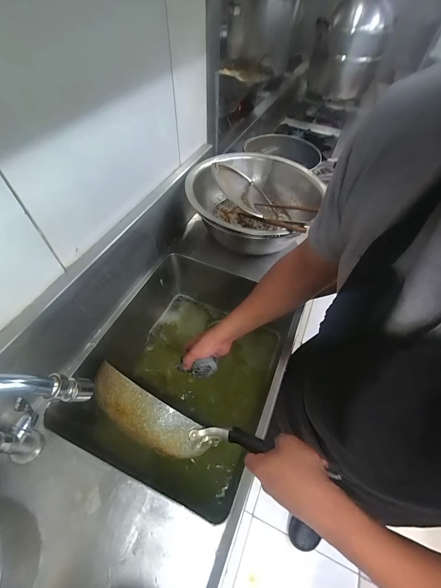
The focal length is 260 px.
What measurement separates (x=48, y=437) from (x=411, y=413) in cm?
52.6

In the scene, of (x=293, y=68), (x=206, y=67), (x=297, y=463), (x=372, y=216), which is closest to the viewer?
(x=372, y=216)

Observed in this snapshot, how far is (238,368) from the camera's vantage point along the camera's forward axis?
0.703m

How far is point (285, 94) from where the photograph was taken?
5.521 feet

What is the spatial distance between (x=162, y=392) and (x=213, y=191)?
0.554 m

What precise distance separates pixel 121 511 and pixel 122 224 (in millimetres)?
485

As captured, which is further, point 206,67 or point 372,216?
point 206,67

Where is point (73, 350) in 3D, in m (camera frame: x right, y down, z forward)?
(-0.285, 0.110, 0.509)

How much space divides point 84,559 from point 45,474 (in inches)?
5.01

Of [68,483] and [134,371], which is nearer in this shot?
[68,483]

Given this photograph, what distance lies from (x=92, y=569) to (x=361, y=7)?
2.260 m

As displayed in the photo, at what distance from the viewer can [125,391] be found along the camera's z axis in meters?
0.433

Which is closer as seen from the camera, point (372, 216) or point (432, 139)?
point (372, 216)

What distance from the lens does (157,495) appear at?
0.399 m

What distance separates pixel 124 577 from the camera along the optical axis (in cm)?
34.8

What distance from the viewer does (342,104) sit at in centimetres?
156.2

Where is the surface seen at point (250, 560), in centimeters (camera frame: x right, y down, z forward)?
(11.0, 99.3, 97.8)

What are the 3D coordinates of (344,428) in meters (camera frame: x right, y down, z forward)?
(0.149, 0.162, 0.317)

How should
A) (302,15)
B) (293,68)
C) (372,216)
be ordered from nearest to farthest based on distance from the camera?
(372,216) < (302,15) < (293,68)

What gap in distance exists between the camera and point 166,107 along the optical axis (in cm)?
56.6

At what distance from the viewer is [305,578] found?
0.946 m

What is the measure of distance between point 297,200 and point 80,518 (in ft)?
2.631

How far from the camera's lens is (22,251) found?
1.294ft
